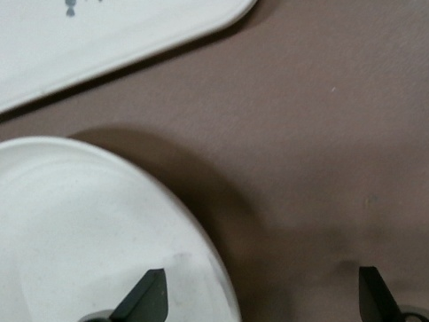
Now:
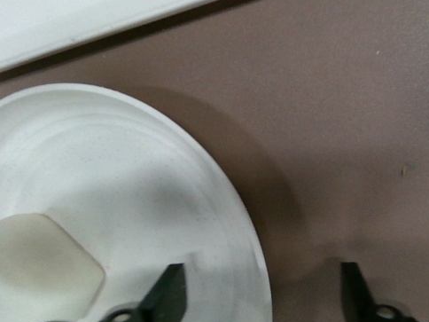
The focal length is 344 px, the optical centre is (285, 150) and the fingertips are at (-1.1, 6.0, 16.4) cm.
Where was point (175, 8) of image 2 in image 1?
[136, 57]
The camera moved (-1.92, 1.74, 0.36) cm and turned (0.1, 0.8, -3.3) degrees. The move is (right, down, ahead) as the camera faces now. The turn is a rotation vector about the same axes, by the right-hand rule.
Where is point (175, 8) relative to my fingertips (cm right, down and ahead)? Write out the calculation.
Match in image 1: (136, 57)
Lens distortion: small
Without the rotation = (136, 57) rotated by (-0.1, -0.8, 3.3) degrees = (136, 48)
Disparity in y = 48 − 8 = 40 px
Pixels from centre = 48 − 150 = -102 px
Depth = (focal length × move down − pixels from centre × move ahead) / disparity = (344 × 1.74 − (-102) × 0.36) / 40 = (598.56 − (-36.72)) / 40 = 635.28 / 40 = 15.9 cm
Right of the camera = (x − centre x) × depth / focal length = (175 − 285) × 15.9 / 344 = -5.1 cm
Down from the camera = (y − centre y) × depth / focal length = (8 − 150) × 15.9 / 344 = -6.6 cm
From the fingertips = (right, down, depth) − fingertips = (-5.1, -6.6, 15.9) − (-1.1, 6.0, 16.4) = (-4.0, -12.6, -0.5) cm
Would closing now pinch that exact spot? no
